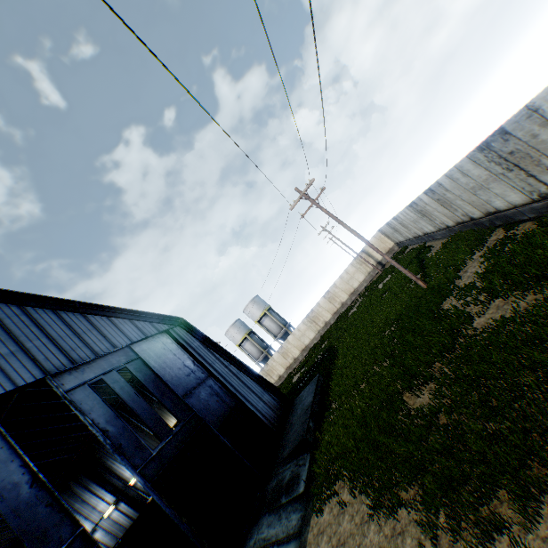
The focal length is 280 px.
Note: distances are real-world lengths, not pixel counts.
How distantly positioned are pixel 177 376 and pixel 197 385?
1364mm

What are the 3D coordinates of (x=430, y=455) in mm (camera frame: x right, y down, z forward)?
(3729, 4353, 6857)

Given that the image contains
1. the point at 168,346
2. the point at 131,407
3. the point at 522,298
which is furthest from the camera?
the point at 168,346

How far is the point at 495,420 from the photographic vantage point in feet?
20.1

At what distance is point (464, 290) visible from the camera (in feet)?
40.4

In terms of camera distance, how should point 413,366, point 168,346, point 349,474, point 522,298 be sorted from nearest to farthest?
point 522,298, point 349,474, point 413,366, point 168,346

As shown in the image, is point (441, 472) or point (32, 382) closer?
point (441, 472)

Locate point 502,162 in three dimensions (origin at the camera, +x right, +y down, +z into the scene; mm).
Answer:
(7861, -3842, 9808)

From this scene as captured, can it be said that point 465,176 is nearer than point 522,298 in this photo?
No

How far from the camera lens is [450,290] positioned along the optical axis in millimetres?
13357

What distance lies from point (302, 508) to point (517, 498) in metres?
8.67

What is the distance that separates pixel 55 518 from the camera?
343 inches

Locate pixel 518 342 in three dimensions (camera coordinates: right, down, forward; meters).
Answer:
(6.40, 1.81, 7.50)

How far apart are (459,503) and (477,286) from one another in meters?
8.45

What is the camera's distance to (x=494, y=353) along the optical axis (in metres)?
7.33

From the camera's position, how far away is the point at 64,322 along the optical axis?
1511 cm

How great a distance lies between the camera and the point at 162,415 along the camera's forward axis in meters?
24.0

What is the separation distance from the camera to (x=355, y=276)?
40.2 metres

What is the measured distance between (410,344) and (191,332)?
15.9 metres

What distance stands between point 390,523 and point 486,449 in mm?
3194

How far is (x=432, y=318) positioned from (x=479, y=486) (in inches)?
319

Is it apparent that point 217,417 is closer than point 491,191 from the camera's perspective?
No

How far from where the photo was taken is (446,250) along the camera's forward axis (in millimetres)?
18027
